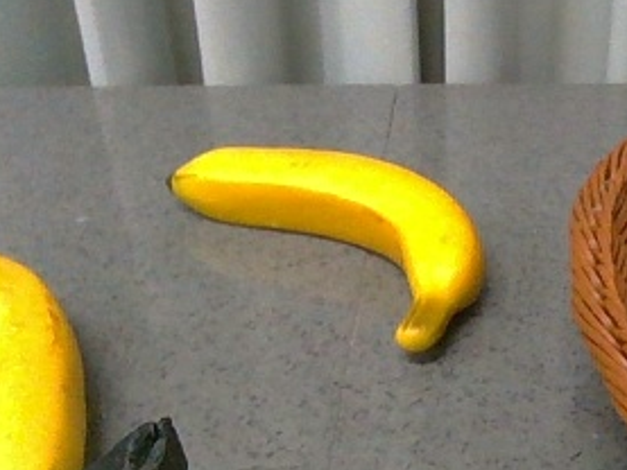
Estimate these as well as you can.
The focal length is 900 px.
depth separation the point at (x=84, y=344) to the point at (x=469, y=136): 163 mm
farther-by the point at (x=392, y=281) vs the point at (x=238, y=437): 81 mm
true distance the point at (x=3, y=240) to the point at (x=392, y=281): 204 mm
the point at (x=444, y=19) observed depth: 631 mm
